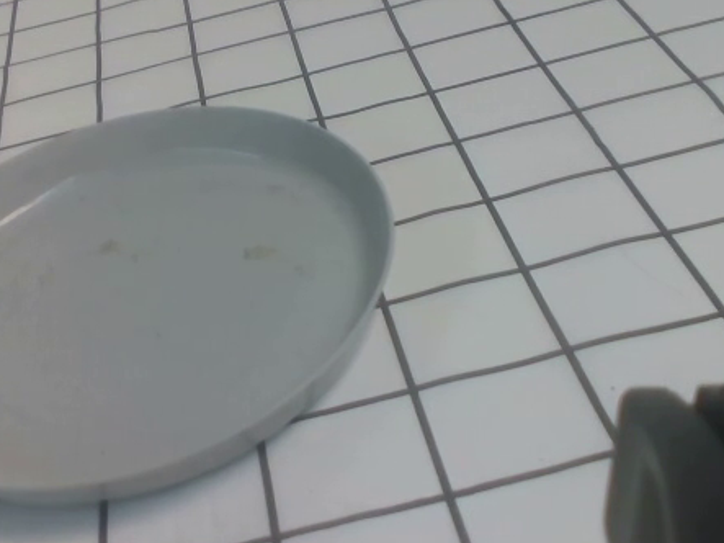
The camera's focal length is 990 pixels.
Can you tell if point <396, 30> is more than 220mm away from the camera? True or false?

True.

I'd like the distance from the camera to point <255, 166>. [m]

0.398m.

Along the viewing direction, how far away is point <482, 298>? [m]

0.330m.

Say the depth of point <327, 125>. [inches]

16.7in.

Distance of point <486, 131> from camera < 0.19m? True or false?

False.

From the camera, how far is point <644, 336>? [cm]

30.8cm.

